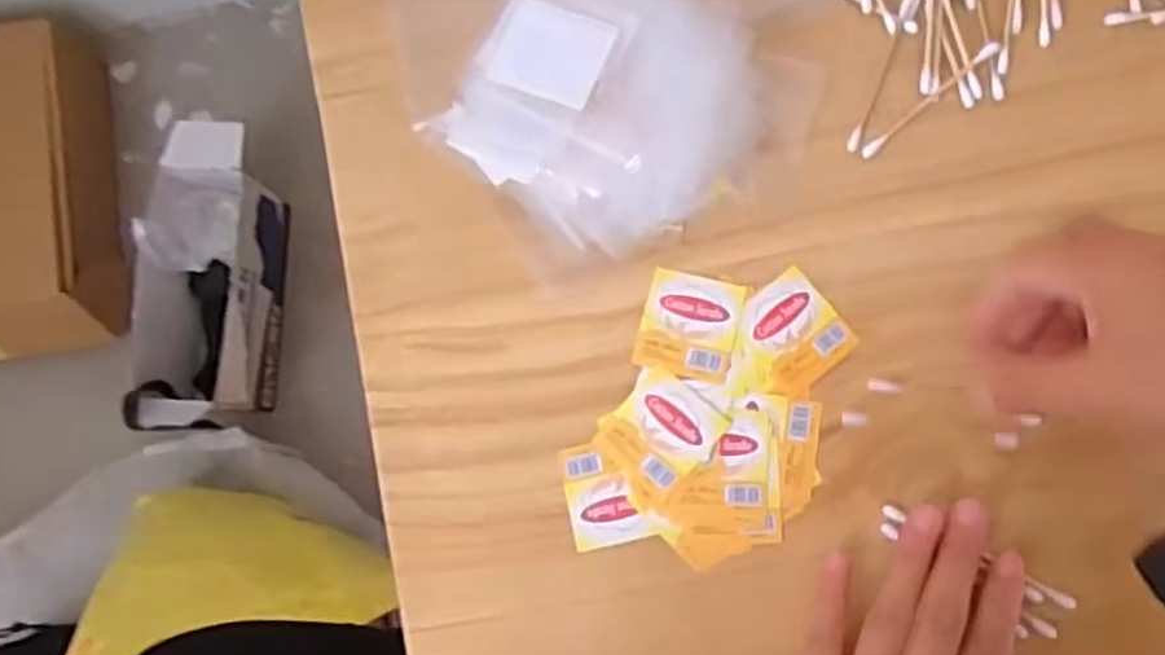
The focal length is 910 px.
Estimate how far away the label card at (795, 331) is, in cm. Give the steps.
Endpoints: (736, 386), (827, 299)
True span ≈ 5.2 cm
Apparent span = √((827 - 736)² + (386 - 299)²) = 126 px
Depth = focal length × true span / apparent span = 910 × 5.2 / 126 = 37.6 cm
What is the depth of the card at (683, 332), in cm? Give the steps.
Endpoints: (702, 276), (680, 376)
True span ≈ 4.3 cm
Apparent span = √((702 - 680)² + (376 - 276)²) = 102 px
Depth = focal length × true span / apparent span = 910 × 4.3 / 102 = 38.4 cm
